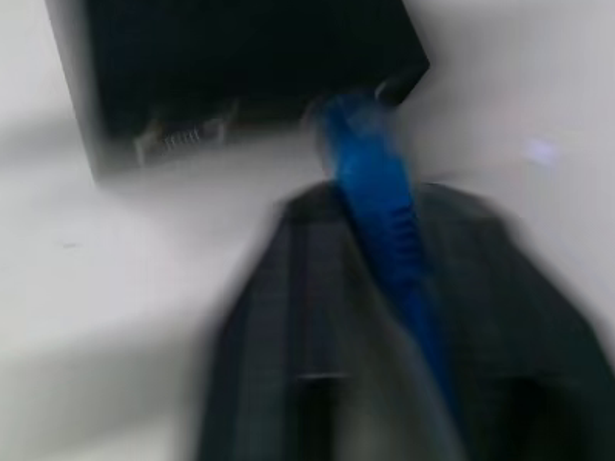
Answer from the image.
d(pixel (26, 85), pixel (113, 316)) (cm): 4.1
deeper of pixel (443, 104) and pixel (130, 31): pixel (443, 104)
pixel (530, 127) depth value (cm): 11.0
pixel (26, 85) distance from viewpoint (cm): 9.8
